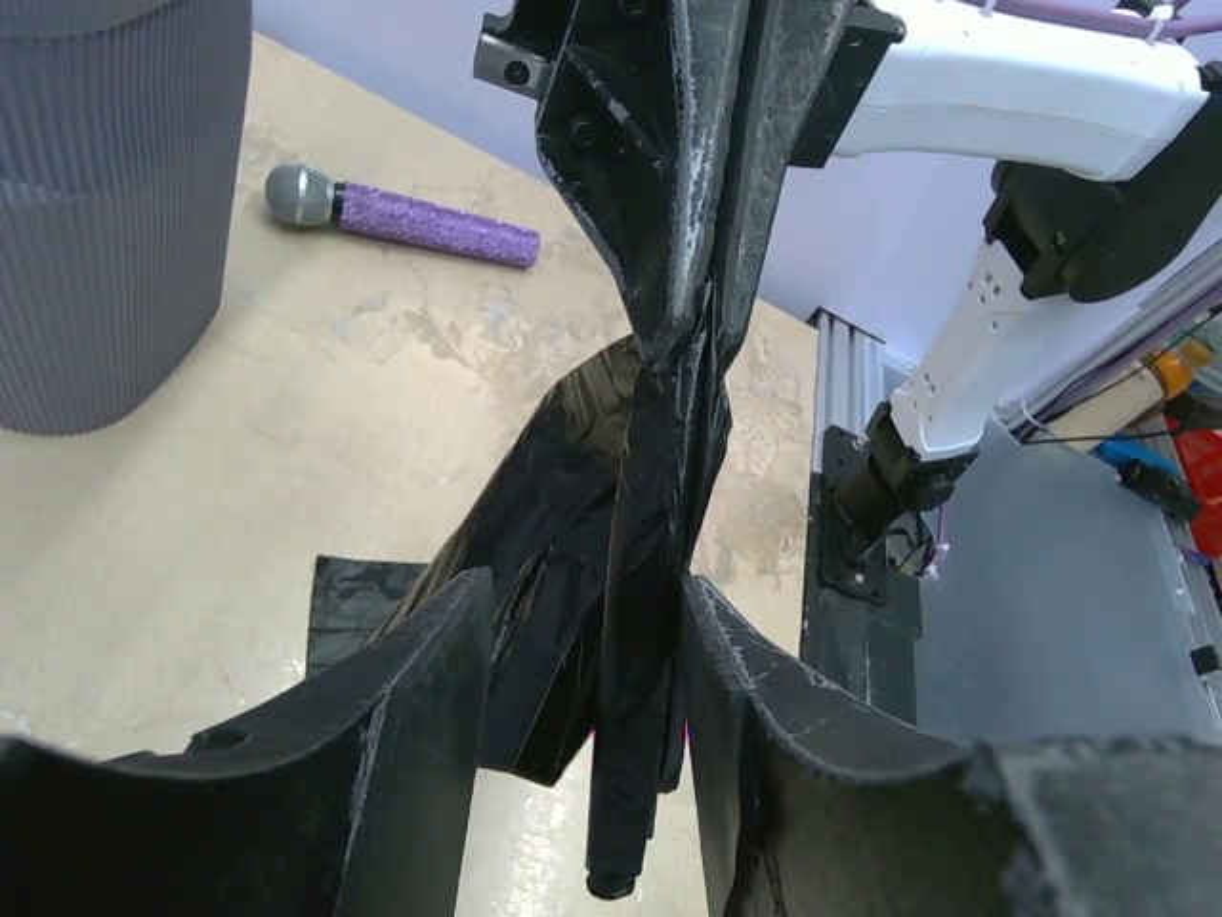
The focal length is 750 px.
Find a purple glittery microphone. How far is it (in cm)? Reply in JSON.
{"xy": [302, 199], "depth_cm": 61.8}
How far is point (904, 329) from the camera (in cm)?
91.9
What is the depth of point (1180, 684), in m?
0.80
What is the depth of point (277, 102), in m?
0.73
